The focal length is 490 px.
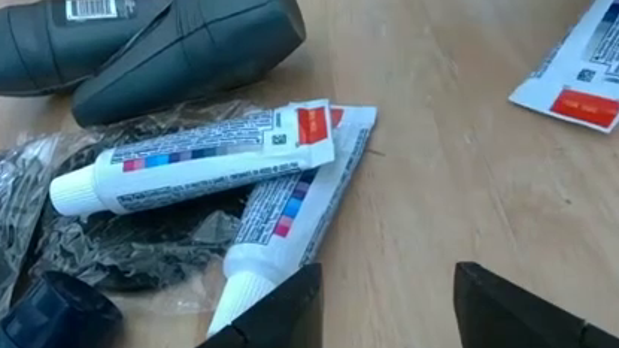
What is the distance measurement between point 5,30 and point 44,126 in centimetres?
4.7

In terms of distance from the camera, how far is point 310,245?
0.146m

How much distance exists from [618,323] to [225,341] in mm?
104

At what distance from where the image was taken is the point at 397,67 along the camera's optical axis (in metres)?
0.202

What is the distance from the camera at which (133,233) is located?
0.582 feet

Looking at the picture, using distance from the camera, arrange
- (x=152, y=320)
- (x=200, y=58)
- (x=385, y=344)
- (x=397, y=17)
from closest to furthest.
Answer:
(x=385, y=344) < (x=152, y=320) < (x=200, y=58) < (x=397, y=17)

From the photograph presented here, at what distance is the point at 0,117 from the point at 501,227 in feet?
0.874

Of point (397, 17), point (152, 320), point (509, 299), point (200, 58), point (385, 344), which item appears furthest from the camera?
point (397, 17)

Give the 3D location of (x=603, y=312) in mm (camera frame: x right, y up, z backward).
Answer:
(77, -36, -119)

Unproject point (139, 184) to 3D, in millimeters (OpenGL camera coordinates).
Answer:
(-56, -4, -165)

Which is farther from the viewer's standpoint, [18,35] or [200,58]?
[18,35]

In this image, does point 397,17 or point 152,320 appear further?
point 397,17

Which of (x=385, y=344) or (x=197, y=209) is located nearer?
(x=385, y=344)

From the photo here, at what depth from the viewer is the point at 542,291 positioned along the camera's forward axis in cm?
12.7

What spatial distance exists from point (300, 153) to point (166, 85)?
78 millimetres

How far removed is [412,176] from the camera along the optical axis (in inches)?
6.51

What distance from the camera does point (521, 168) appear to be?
0.154 m

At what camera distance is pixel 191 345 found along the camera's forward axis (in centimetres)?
15.1

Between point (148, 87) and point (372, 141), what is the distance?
97mm

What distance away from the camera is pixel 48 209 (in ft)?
0.625

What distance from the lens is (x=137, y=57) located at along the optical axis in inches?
8.06

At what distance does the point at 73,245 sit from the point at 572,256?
168 mm

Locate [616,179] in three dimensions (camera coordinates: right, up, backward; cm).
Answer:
(9.3, -0.2, -14.1)
